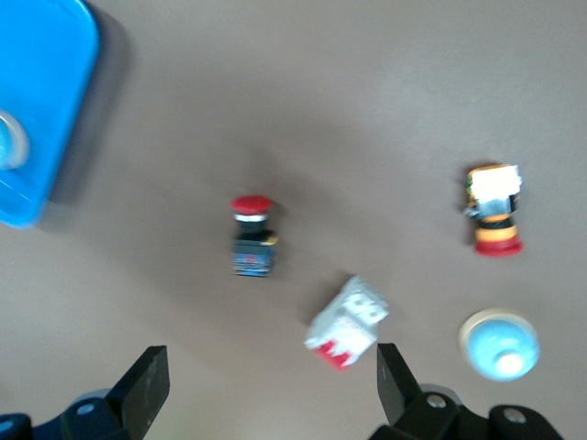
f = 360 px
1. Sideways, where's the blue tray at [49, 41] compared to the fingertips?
left by 23.9 centimeters
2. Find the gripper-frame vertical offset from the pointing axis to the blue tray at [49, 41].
up by 22.0 centimeters
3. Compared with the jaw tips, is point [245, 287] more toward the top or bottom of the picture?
top
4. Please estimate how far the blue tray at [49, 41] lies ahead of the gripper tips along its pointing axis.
22.6 centimeters
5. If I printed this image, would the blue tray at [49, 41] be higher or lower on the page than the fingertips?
higher
